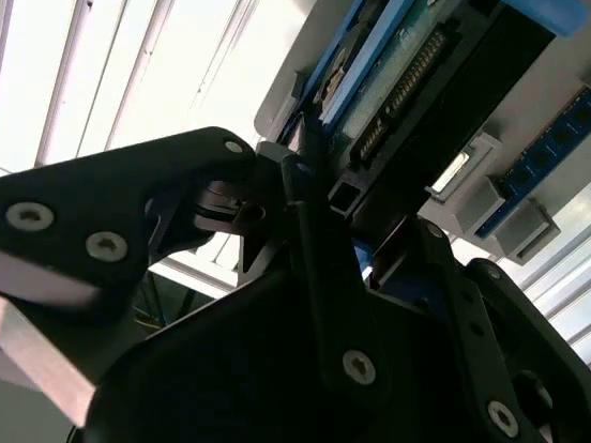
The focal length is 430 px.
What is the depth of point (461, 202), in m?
0.28
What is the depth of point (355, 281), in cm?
8.2
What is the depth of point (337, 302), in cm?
7.5
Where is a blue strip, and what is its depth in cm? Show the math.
Position in the image: (589, 108)
Edges: (544, 131), (568, 156)
Size in pixels = √((568 − 544)² + (156 − 131)²) = 35 px
Physical size ≈ 2.0 cm
Depth = focal length × physical size ÷ size in pixels = 430 × 2.0 ÷ 35 = 24.6 cm
